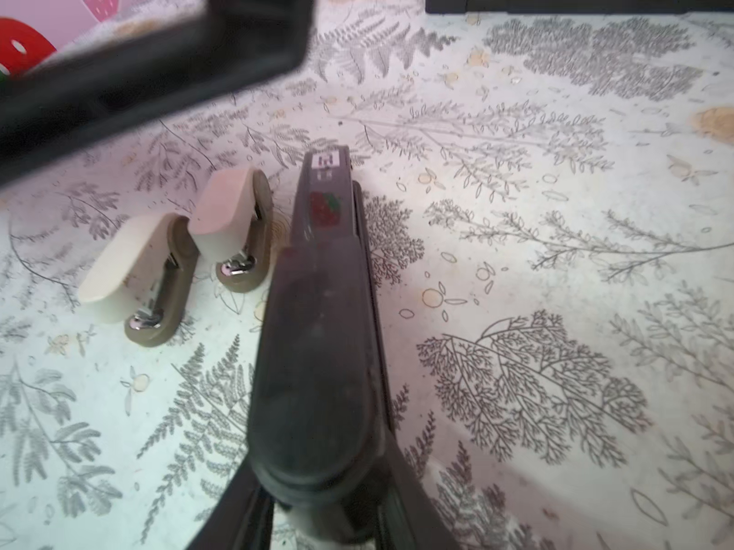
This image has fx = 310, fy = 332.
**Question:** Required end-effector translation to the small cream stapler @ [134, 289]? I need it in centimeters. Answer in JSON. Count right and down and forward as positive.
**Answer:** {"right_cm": -8.3, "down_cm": -1.7, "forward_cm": 5.8}

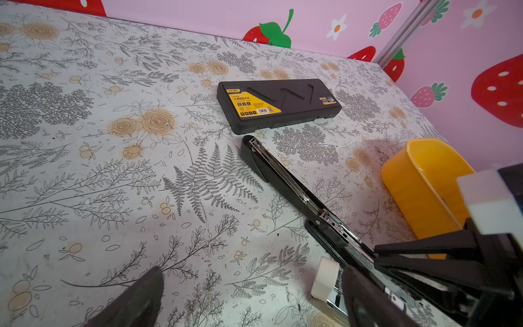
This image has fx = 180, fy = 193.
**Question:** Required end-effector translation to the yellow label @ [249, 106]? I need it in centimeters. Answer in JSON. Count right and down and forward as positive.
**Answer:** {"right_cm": -0.4, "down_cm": -4.3, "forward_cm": 24.4}

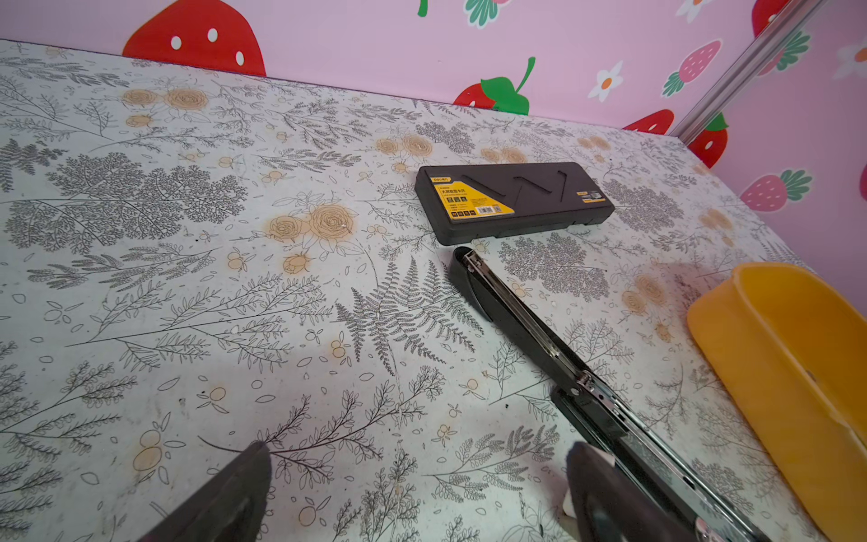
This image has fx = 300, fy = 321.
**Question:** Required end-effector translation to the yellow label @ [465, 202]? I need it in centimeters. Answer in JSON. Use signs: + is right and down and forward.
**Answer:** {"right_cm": 5.0, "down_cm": -1.7, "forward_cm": 25.6}

